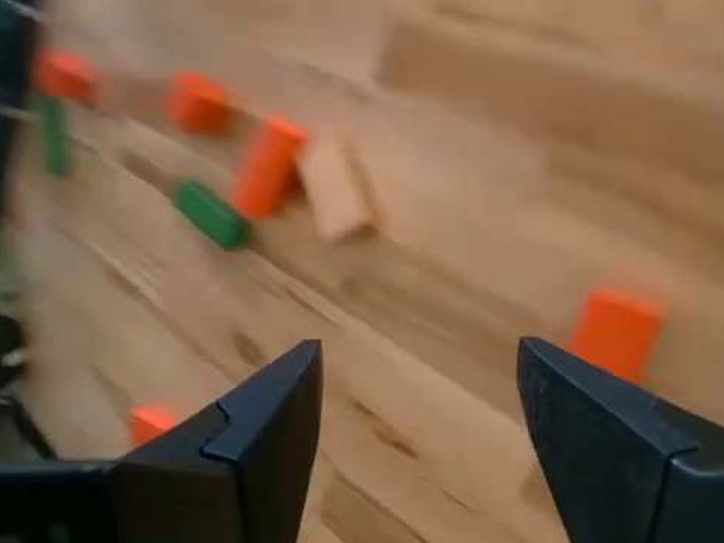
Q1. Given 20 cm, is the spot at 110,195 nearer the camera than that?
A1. no

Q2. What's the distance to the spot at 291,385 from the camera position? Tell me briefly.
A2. Maybe 8.1 cm.

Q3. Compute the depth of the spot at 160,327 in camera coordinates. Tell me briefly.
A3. I'd say 41.9 cm.

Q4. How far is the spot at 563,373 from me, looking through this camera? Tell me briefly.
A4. The spot at 563,373 sits about 8.5 cm away.

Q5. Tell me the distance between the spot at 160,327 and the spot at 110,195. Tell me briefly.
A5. Best guess: 14.1 cm.

